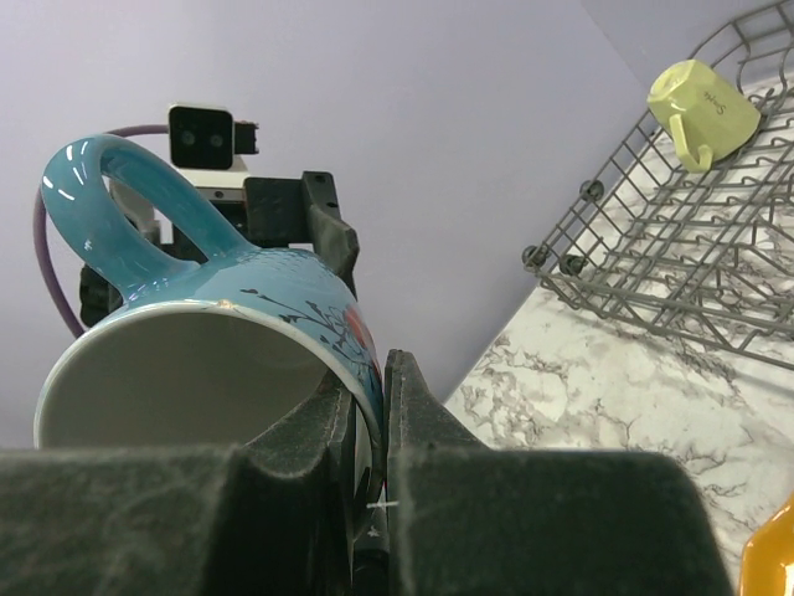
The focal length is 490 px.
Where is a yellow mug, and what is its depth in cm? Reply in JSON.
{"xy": [707, 118], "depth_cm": 56.9}
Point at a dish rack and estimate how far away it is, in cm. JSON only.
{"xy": [679, 253], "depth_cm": 56.7}
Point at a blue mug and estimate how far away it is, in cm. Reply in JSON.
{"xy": [214, 347], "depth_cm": 15.8}
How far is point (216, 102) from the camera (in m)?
0.642
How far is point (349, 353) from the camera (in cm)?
11.5
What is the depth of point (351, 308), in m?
0.144
